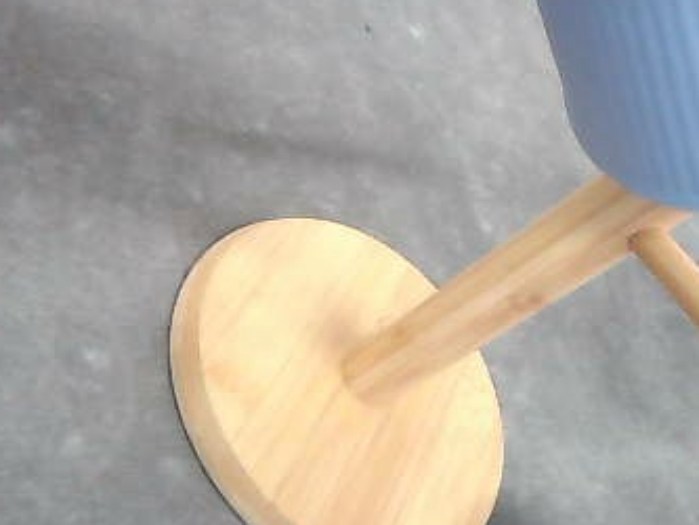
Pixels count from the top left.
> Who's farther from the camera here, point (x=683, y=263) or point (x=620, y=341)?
point (x=620, y=341)
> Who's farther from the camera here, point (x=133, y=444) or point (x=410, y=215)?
point (x=410, y=215)
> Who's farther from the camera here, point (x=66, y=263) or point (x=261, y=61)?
point (x=261, y=61)
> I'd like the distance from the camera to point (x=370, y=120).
48.2 cm
